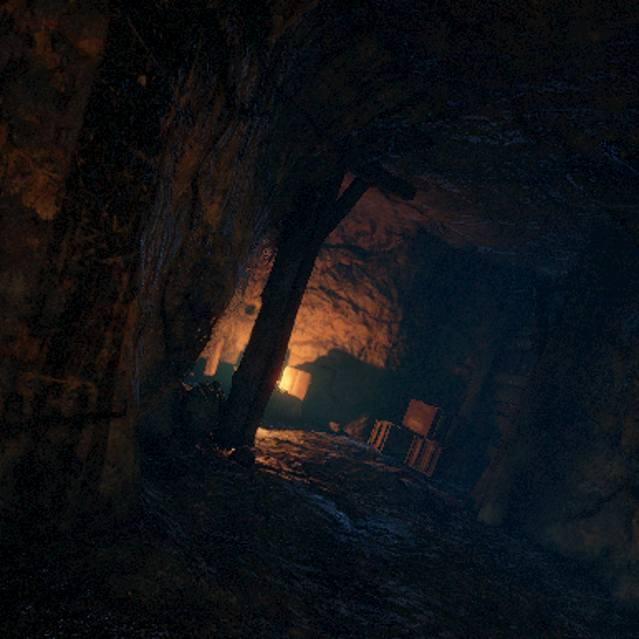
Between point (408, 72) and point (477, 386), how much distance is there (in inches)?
297

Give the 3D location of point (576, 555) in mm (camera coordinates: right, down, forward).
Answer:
(3399, 3185, 7303)

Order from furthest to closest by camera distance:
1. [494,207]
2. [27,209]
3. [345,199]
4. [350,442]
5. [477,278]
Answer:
[477,278], [350,442], [494,207], [345,199], [27,209]

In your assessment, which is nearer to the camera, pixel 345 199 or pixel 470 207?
pixel 345 199

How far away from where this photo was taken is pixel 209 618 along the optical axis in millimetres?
2756

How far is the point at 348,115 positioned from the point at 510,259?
21.9 feet

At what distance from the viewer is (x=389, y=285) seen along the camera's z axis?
39.2 ft

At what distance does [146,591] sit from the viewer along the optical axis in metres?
2.78

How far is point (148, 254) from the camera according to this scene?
3.44m

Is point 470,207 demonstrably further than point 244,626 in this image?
Yes

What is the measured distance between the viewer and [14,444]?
2.81 metres

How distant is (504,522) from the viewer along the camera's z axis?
337 inches

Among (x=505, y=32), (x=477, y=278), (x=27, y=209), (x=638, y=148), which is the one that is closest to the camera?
(x=27, y=209)

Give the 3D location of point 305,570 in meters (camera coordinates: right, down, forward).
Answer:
(-0.11, 2.06, 4.14)

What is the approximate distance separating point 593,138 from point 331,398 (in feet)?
24.2

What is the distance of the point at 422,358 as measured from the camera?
478 inches

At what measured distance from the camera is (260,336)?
23.2 ft

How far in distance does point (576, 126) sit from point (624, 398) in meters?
3.19

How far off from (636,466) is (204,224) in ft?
18.3

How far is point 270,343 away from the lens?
716cm

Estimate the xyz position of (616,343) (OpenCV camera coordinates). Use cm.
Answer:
(403, 40, 807)

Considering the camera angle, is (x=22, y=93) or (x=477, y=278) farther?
(x=477, y=278)

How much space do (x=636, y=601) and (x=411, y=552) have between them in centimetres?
268
